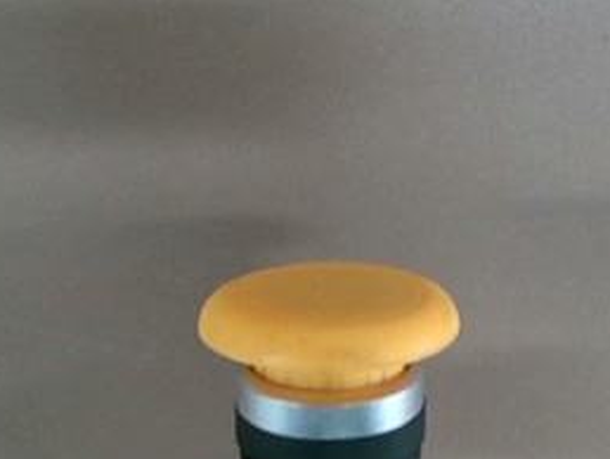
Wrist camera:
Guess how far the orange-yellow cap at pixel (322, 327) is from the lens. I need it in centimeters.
About 12.7 cm from the camera.
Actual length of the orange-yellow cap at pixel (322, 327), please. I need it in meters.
0.037 m or so.
